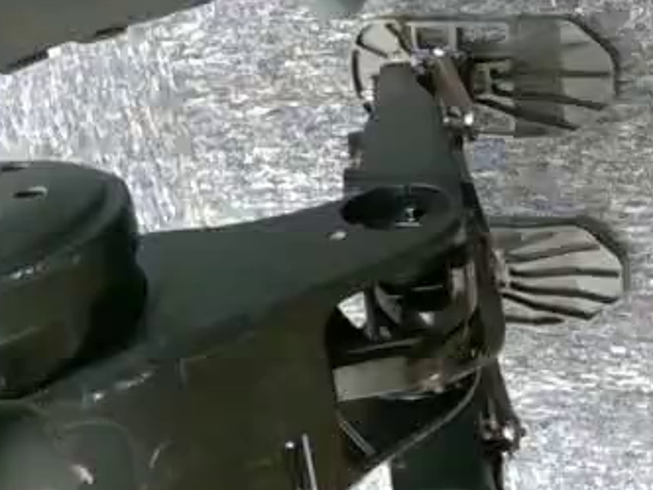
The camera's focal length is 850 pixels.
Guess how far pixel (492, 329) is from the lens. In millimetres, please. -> 360 millimetres
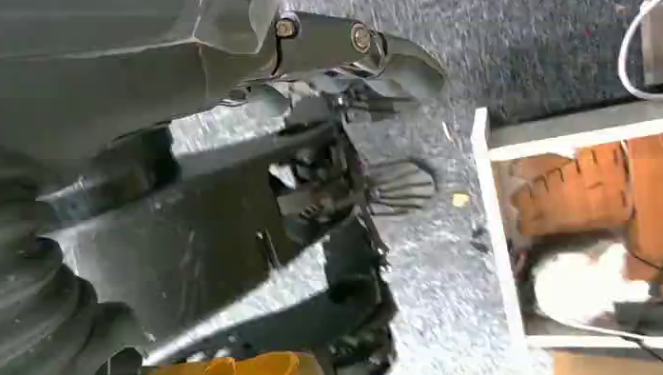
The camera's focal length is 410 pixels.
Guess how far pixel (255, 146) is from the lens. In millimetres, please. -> 323 millimetres
